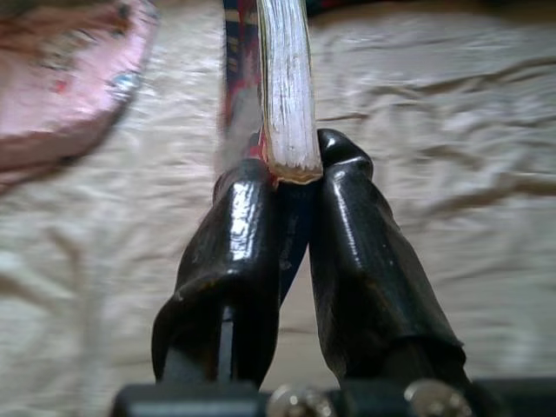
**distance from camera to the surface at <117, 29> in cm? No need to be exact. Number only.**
104

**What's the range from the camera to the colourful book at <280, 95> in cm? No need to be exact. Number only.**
8

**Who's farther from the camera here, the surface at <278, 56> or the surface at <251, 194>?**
surface at <278, 56>

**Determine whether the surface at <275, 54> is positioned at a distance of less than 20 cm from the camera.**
yes

